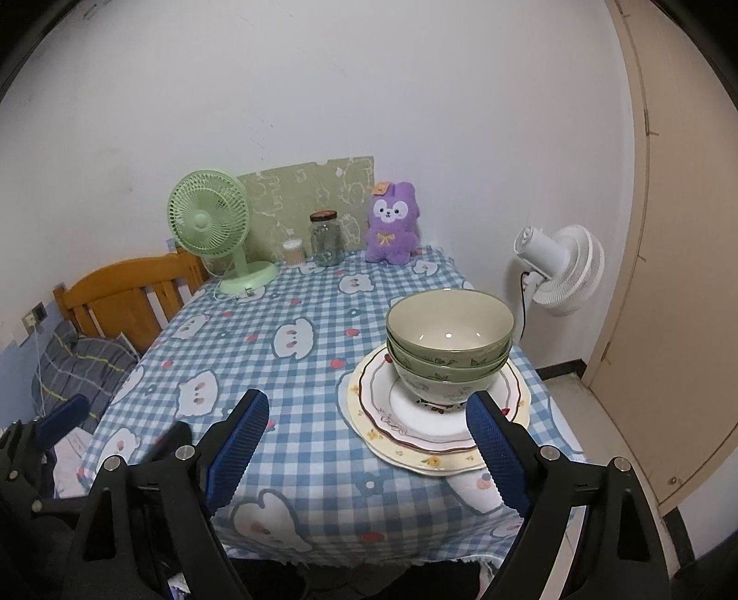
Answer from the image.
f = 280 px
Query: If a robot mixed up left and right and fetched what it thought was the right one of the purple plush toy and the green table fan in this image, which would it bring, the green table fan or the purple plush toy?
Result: The green table fan
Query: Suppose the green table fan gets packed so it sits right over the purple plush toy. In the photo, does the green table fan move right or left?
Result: Right
